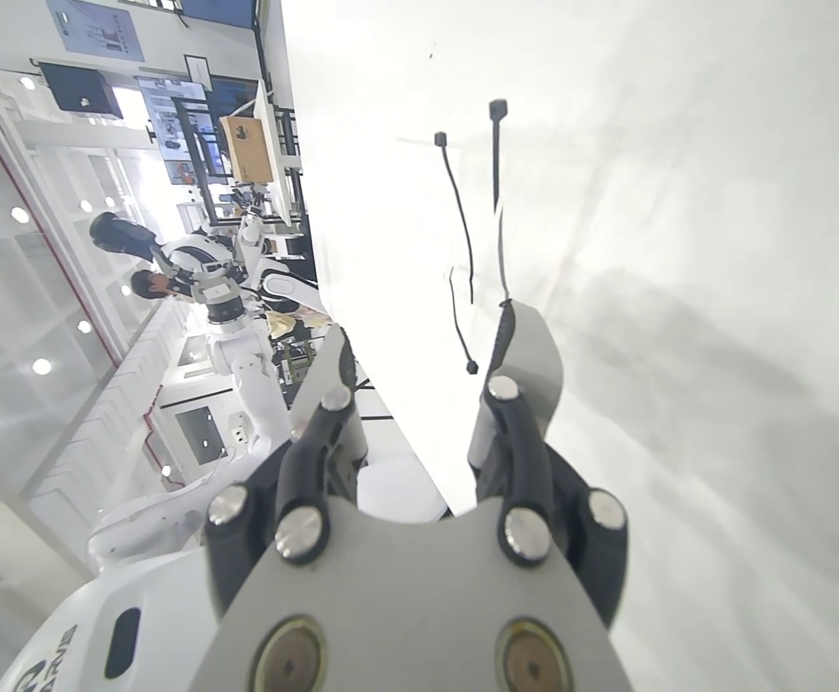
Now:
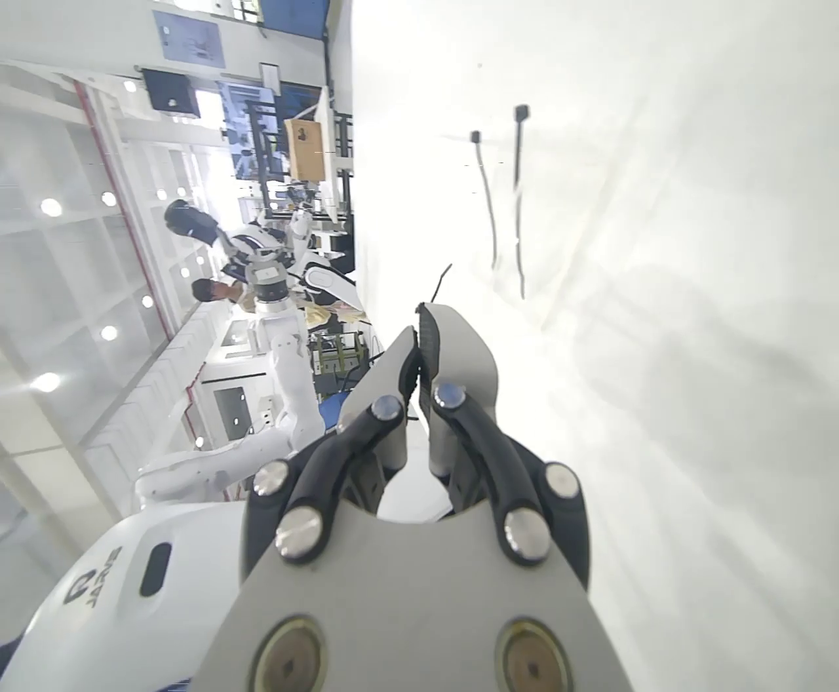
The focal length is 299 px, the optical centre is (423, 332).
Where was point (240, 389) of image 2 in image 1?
[205, 409]
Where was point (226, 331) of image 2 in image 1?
[181, 349]
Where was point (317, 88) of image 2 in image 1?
[253, 81]
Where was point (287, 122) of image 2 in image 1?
[223, 119]
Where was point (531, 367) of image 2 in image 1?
hidden
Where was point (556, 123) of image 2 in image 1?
[527, 118]
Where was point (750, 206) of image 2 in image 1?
[768, 212]
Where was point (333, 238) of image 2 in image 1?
[289, 241]
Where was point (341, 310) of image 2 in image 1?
[306, 315]
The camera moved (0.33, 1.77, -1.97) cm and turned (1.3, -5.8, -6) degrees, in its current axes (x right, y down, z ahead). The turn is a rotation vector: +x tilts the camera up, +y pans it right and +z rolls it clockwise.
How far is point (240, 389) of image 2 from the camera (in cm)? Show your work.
Match in image 1: (205, 409)
Lens distortion: small
With the camera's turn undone = (205, 409) rotated by (-1.3, 5.8, 6) degrees = (241, 391)
Shift in y = 391 − 389 = 2 px, too small to triangulate
Depth ≈ 534.0 cm
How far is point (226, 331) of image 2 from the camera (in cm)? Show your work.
Match in image 1: (181, 349)
Lens distortion: small
With the camera's turn undone = (181, 349) rotated by (-1.3, 5.8, 6) degrees = (227, 332)
Shift in x = 227 − 226 = 1 px, too small to triangulate
Depth ≈ 570.8 cm
